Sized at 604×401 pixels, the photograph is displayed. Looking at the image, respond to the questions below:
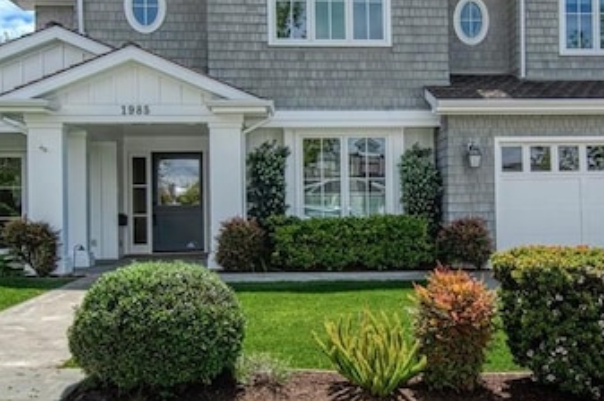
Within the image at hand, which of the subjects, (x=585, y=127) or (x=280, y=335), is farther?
(x=585, y=127)

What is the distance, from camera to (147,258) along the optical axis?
14.8 meters

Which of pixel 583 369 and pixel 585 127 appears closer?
pixel 583 369

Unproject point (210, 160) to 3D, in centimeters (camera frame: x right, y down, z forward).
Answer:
(-172, -77, 1251)

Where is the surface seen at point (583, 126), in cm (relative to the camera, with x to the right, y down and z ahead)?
(583, -154, 1309)

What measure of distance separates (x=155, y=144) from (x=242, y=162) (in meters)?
3.76

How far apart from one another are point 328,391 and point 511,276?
6.09 feet

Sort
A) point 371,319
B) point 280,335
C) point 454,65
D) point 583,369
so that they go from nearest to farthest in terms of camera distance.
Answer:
1. point 583,369
2. point 371,319
3. point 280,335
4. point 454,65

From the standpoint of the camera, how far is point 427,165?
13.4 metres

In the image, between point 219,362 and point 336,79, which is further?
point 336,79

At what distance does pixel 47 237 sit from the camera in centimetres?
1238

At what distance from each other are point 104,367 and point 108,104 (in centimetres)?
790

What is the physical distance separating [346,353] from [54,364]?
10.2 feet

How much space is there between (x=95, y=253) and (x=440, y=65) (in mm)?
8759

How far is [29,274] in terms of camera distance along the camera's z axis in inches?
500

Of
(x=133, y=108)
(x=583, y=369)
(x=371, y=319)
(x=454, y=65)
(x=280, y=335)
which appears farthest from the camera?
(x=454, y=65)

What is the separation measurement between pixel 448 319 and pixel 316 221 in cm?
745

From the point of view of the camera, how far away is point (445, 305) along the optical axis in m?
5.38

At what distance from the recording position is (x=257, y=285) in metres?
11.1

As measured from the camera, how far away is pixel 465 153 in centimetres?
1304

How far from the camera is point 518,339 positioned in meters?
5.38

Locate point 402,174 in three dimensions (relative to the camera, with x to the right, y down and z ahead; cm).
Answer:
(212, -55, 1350)

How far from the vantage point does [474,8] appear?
15169 mm
